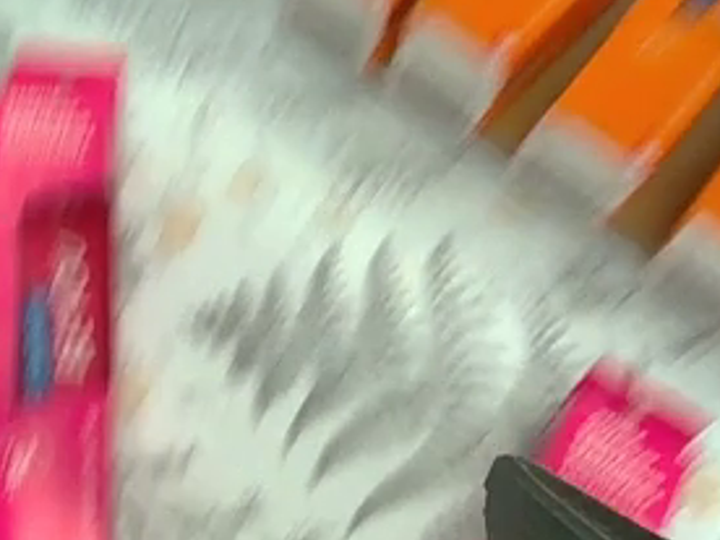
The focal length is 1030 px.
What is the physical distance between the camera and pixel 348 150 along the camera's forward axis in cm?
35.1

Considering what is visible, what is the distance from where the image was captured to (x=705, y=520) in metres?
0.319

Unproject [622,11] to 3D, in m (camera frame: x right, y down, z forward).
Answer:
(0.083, -0.083, 0.352)

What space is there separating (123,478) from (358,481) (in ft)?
0.229

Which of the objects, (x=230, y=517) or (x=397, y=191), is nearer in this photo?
(x=230, y=517)

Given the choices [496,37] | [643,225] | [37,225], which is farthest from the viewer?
[643,225]

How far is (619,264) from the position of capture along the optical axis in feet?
1.150

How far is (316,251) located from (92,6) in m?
0.120

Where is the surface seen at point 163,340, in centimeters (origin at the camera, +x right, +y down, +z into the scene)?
(-6.1, 2.2, 31.2)

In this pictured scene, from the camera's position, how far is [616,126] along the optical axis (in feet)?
1.030

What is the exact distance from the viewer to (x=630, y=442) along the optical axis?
0.289 metres

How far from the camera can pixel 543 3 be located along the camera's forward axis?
12.84 inches

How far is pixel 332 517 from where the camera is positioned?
0.299 m

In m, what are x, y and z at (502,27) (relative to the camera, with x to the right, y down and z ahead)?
(0.041, -0.072, 0.320)

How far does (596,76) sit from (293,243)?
0.104 meters

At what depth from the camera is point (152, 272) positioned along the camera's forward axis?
1.050 feet

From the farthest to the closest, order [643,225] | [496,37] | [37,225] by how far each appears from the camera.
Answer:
1. [643,225]
2. [496,37]
3. [37,225]

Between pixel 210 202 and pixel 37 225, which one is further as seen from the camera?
pixel 210 202

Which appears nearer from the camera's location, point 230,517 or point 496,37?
point 230,517

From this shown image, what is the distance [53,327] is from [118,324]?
39 millimetres

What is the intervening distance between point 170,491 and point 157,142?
0.118 metres

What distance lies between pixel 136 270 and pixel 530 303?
12.6cm

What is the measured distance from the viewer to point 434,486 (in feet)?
1.012
